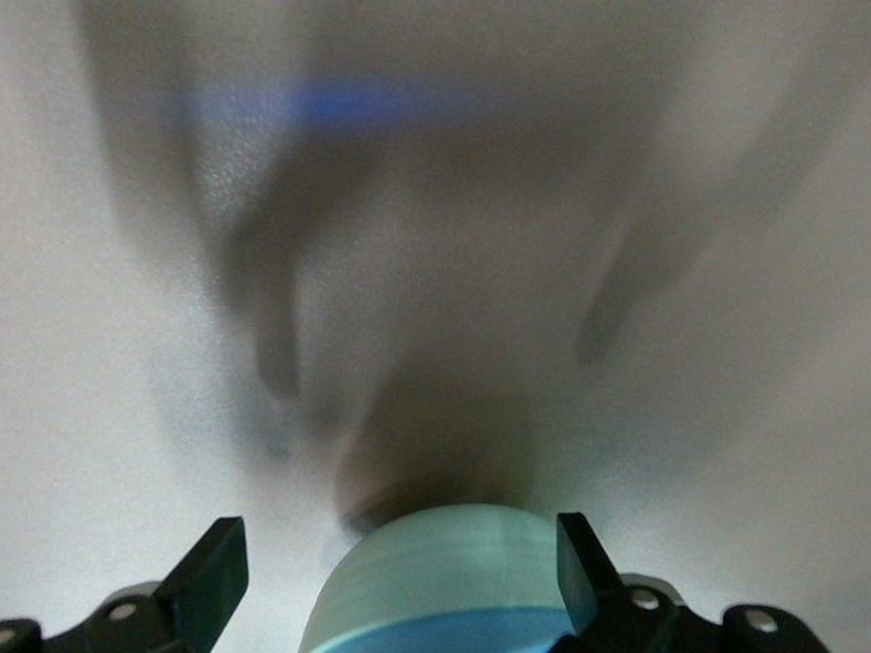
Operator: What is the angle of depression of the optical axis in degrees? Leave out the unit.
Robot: 47
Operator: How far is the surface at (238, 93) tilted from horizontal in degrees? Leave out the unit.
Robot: 0
